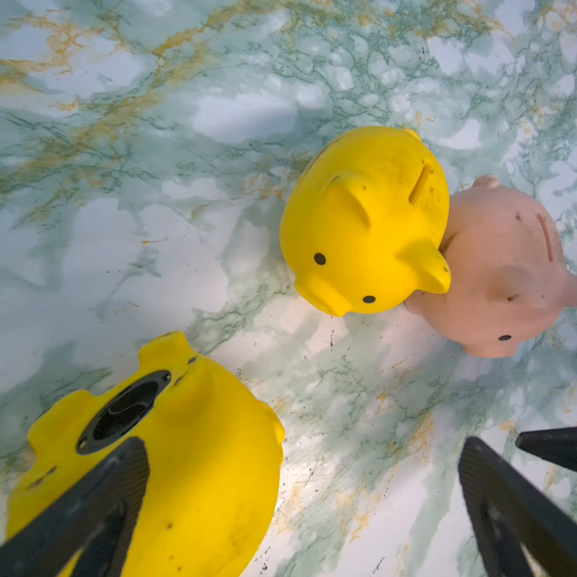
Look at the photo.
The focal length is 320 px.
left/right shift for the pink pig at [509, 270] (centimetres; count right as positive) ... +13.0
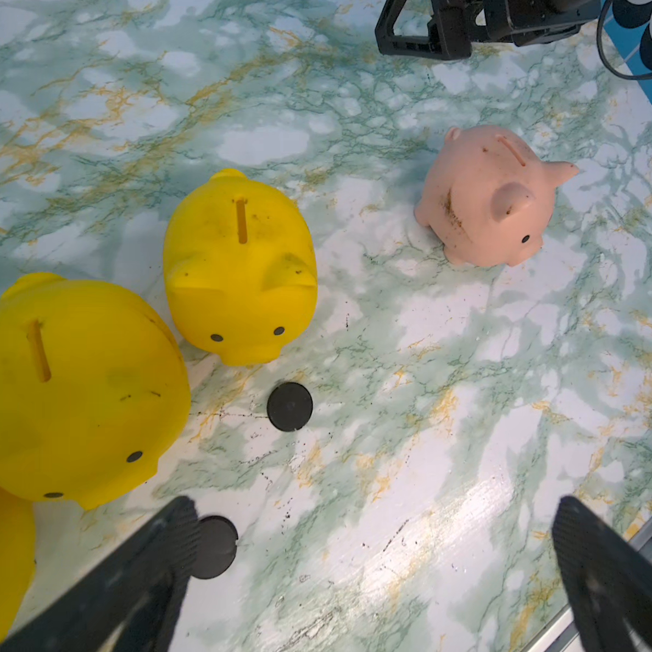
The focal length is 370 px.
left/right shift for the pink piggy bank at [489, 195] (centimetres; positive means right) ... +9.3
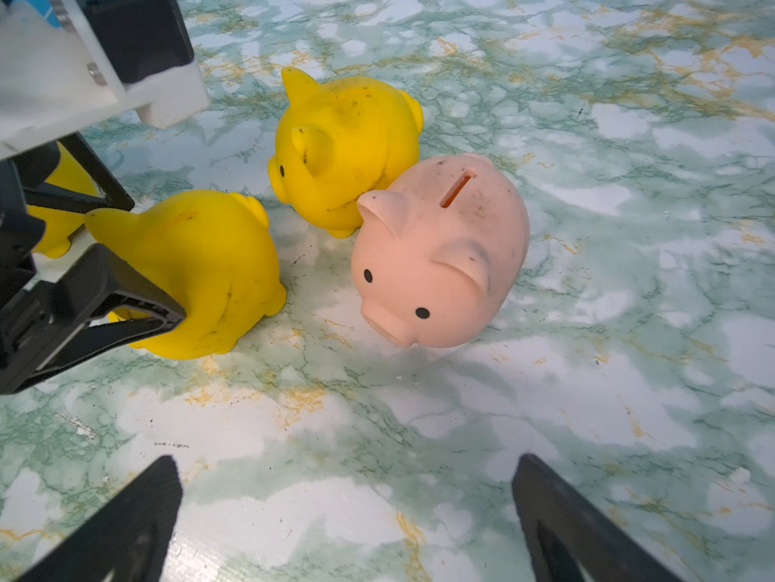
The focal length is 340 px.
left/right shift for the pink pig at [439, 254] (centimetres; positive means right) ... +5.0
